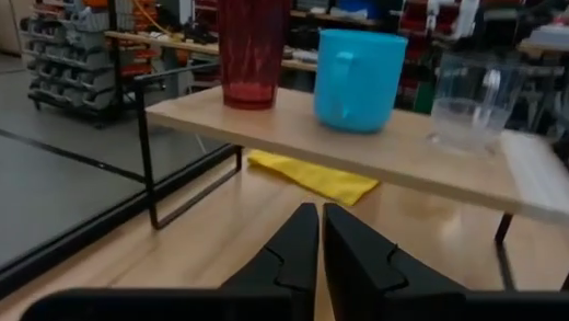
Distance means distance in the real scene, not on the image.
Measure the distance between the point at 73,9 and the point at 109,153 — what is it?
1.110 meters

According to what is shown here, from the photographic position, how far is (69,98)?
2.871m

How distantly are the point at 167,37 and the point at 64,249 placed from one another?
2472 millimetres

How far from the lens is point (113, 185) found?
2.056 metres

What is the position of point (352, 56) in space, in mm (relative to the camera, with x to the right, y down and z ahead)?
(59, -89, 302)

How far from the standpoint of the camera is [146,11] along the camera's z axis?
278.5cm

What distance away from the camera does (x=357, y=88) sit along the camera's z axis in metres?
0.317

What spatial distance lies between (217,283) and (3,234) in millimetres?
1766

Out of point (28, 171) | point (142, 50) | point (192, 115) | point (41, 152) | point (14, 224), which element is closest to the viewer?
point (192, 115)

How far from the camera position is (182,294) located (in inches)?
1.42

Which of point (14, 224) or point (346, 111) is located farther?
point (14, 224)

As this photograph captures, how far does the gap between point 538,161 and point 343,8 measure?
3.671 m

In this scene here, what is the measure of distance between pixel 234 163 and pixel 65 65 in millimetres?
2797

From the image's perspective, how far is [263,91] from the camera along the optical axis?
1.286 ft

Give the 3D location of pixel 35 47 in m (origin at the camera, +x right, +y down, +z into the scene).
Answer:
(-1.952, -0.885, 2.804)

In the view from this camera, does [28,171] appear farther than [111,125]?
No

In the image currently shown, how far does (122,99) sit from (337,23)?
2.188 meters

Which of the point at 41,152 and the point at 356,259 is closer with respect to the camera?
the point at 356,259

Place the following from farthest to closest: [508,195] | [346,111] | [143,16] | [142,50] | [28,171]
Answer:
[142,50] → [143,16] → [28,171] → [346,111] → [508,195]

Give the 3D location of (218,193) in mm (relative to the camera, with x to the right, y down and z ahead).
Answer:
(-94, 47, 509)

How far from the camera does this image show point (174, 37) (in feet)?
8.444

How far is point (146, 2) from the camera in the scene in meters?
2.910

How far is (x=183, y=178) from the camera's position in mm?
523
